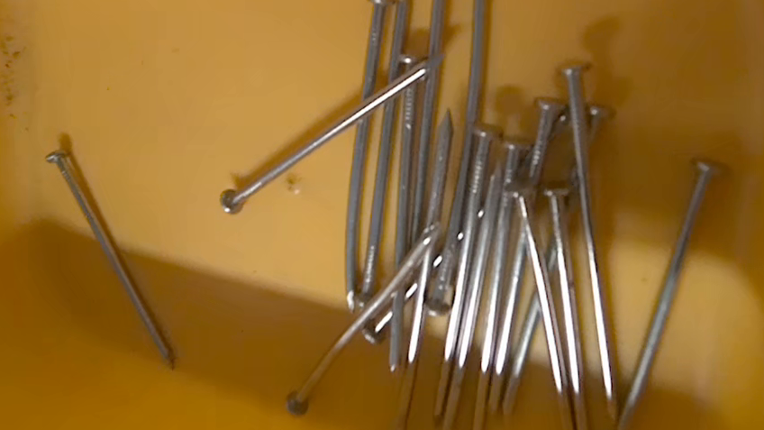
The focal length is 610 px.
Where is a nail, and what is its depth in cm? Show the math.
Position in the image: (59, 160)
Endpoints: (54, 150), (173, 356)
Span in pixels = √((173 − 54)² + (356 − 150)²) = 238 px
True span ≈ 7.2 cm
Distance = focal length × true span / span in pixels = 610 × 7.2 / 238 = 18.5 cm
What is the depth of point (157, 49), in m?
0.174
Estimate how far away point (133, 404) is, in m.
0.183
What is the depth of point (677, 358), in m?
0.128
